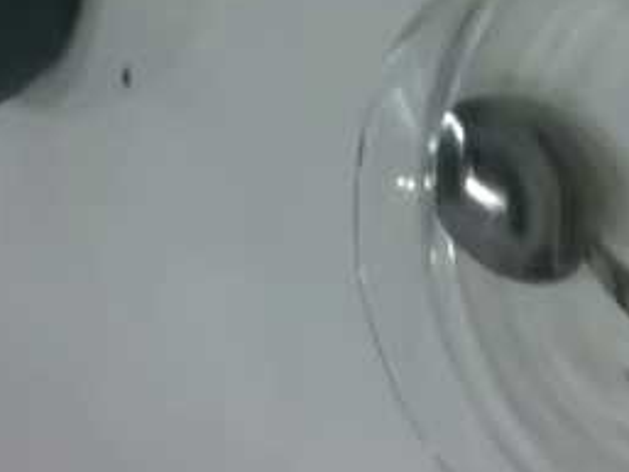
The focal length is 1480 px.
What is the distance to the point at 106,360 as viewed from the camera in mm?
344

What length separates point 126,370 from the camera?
1.104 feet

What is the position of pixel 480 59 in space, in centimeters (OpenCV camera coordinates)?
(2.5, -2.6, 22.1)

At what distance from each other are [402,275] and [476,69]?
0.04 metres

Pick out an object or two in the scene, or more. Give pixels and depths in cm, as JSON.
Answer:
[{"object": "cup lid", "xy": [407, 348], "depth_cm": 24.8}]

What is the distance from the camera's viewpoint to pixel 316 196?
0.26m

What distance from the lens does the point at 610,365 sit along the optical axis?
209 mm

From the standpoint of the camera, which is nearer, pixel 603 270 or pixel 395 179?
pixel 603 270

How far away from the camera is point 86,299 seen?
349mm

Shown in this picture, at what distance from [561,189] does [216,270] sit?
0.11 meters

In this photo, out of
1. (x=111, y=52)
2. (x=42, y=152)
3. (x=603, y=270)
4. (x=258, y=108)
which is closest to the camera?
(x=603, y=270)

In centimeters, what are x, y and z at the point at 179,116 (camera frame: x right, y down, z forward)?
(-2.7, -2.4, 30.1)

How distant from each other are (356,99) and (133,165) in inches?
3.30

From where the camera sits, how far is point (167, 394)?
321 millimetres

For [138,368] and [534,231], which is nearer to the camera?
[534,231]

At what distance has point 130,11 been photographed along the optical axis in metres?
0.31

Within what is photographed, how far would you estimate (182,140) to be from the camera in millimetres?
301
